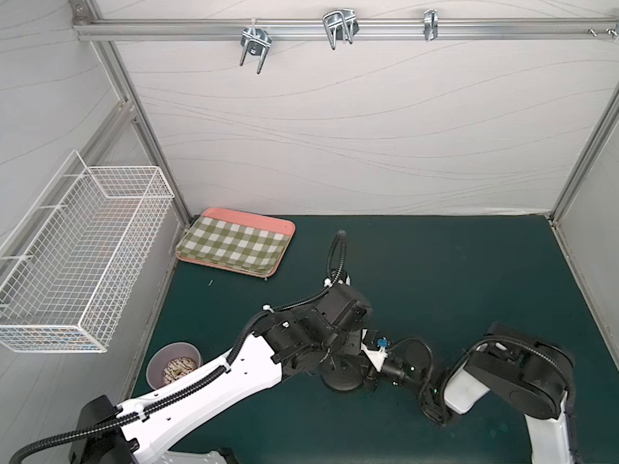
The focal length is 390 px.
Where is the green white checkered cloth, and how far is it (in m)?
(223, 244), 1.162 m
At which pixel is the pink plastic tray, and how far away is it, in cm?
(235, 217), 123.2 cm
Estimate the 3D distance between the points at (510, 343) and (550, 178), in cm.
78.3
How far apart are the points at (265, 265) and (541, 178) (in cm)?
86.0
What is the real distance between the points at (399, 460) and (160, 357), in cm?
56.4
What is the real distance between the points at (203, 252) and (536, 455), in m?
0.95
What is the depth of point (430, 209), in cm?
125.1
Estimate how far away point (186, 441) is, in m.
0.46
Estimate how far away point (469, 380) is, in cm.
57.1
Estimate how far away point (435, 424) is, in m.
0.73
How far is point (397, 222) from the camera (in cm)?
123.3
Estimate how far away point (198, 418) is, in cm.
45.6
